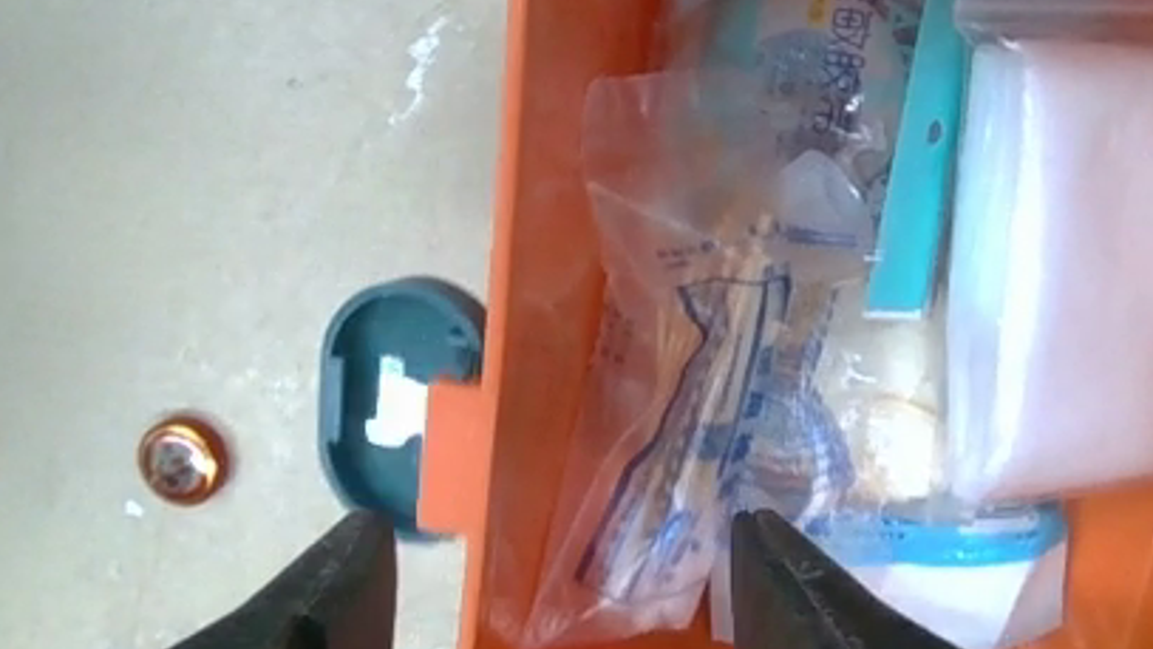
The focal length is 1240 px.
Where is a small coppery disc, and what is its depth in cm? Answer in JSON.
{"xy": [179, 454], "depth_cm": 35.5}
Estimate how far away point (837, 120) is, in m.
0.267
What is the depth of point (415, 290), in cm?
21.0
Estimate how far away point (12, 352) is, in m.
0.362
